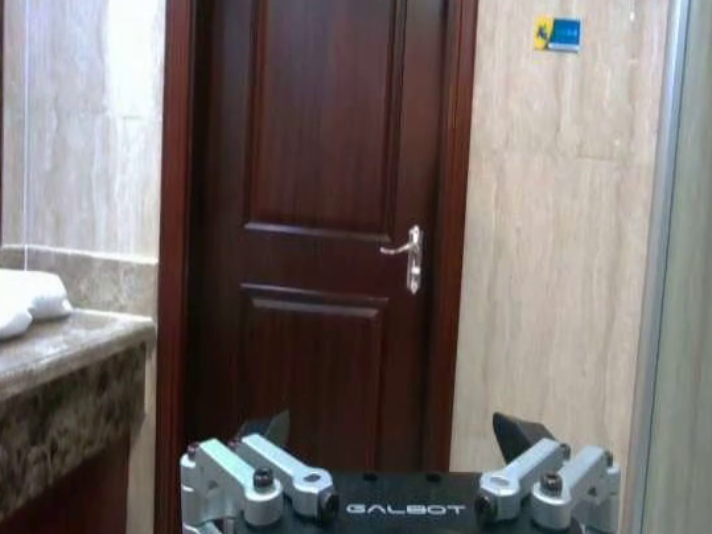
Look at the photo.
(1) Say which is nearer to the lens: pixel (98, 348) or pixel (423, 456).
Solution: pixel (98, 348)
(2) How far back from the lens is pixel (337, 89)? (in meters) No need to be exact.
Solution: 1.27 m
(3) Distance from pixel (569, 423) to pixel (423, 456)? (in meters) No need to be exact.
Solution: 0.41 m
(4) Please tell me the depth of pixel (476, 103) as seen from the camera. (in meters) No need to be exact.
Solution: 1.17 m
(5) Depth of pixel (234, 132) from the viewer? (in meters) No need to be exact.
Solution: 1.29 m
